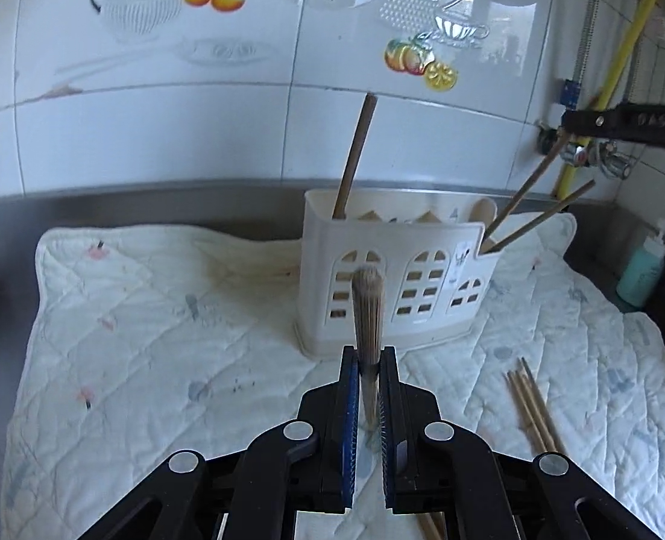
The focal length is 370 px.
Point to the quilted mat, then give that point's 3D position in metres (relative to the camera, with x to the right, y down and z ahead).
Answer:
[157, 326], at (-0.179, 0.057, 0.344)

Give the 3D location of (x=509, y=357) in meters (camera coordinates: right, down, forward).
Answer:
(0.190, 0.097, 0.363)

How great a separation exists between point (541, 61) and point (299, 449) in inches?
21.65

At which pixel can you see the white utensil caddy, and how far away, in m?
[398,278], 0.310 m

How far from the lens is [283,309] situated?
39.4 centimetres

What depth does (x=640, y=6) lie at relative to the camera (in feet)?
0.937

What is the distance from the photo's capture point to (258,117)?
37.1 centimetres

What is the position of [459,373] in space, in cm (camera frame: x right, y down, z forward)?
(12.2, 10.2, 33.8)

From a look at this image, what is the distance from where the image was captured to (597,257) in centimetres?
61.9

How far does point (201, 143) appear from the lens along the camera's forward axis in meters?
0.369

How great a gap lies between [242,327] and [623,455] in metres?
0.405

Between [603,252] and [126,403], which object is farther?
[603,252]

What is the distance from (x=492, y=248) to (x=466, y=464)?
1.012 feet

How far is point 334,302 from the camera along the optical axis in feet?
1.023

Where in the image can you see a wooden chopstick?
(368, 308)

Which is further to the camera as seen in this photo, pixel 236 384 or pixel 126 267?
pixel 126 267

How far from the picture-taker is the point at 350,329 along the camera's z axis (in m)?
0.331

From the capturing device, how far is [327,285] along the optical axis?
30.1 cm

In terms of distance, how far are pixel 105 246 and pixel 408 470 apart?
0.399 metres
